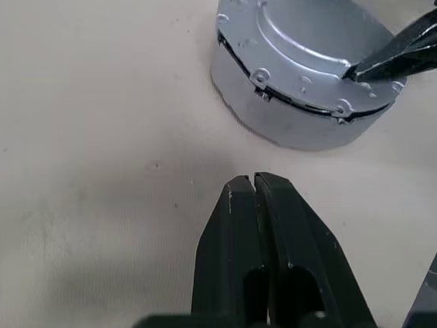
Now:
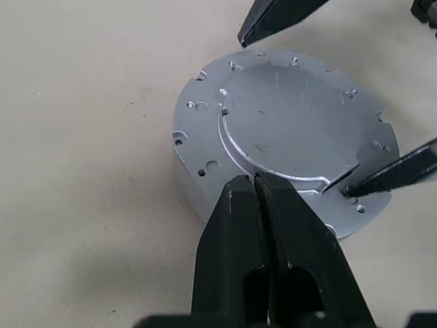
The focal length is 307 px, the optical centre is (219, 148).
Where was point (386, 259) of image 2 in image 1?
[385, 171]
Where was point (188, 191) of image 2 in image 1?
[224, 80]
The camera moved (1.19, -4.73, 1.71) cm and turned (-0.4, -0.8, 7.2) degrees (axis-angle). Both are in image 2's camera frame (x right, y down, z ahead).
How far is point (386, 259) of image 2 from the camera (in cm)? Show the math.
Match in image 1: (385, 171)
Lens distortion: small
Without the rotation = (385, 171) rotated by (0.4, 0.8, -7.2) degrees = (392, 148)
Parallax in y = 148 − 259 = -111 px
Pixels from centre = 148 − 148 = 0 px
Depth = (focal length × move down − pixels from centre × move ahead) / parallax = (307 × (-4.73) − 0 × 1.71) / (-111) = (-1452.11 − 0) / (-111) = -1452.11 / (-111) = 13.1 cm
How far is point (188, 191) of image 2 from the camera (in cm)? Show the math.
Match in image 1: (224, 80)
Lens distortion: small
Without the rotation = (224, 80) rotated by (0.4, 0.8, -7.2) degrees = (220, 77)
Parallax in y = 77 − 191 = -114 px
Pixels from centre = 77 − 148 = -71 px
Depth = (focal length × move down − pixels from centre × move ahead) / parallax = (307 × (-4.73) − (-71) × 1.71) / (-114) = (-1452.11 − (-121.41)) / (-114) = -1330.7 / (-114) = 11.7 cm
